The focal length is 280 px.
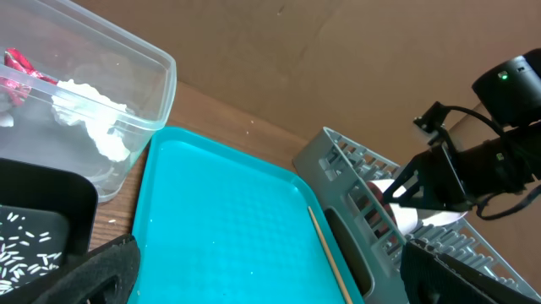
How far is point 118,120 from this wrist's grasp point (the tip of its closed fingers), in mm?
180

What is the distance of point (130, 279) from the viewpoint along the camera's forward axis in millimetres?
90

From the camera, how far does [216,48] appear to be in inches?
22.13

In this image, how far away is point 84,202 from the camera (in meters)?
0.22

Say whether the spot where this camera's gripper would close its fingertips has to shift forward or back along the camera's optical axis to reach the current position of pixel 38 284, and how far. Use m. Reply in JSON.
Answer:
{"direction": "back", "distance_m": 0.035}

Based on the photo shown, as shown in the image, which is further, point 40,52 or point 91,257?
point 40,52

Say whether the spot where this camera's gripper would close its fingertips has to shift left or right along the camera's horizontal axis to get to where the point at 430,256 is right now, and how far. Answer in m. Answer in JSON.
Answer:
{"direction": "right", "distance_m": 0.047}

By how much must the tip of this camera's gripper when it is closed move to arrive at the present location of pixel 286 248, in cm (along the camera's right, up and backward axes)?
(2.2, -9.8, -28.0)

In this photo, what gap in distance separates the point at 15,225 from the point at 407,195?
0.41 metres

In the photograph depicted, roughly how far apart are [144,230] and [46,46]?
0.839 ft

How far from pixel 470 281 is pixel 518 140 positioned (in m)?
0.32

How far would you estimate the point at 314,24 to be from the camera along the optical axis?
0.58 m

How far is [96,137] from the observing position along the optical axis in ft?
0.73

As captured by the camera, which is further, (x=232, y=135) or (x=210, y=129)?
(x=232, y=135)

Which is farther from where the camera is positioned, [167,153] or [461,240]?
[461,240]

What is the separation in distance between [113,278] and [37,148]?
20.0 centimetres

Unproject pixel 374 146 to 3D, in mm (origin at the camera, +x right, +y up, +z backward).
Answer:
(330, 20, -874)

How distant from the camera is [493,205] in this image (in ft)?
2.67

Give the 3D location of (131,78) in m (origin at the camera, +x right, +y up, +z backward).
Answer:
(-0.187, 0.099, -0.366)

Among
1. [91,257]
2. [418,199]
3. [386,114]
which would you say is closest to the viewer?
[91,257]

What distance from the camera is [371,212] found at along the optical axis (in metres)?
0.43

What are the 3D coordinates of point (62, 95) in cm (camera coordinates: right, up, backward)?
(-15.0, 4.2, -19.6)

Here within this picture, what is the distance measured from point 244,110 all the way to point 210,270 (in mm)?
452

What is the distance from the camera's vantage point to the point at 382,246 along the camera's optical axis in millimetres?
402

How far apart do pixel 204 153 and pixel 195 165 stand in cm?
3.9

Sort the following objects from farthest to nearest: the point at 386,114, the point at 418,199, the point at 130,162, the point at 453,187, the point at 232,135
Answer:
1. the point at 386,114
2. the point at 232,135
3. the point at 418,199
4. the point at 453,187
5. the point at 130,162

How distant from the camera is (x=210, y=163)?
421mm
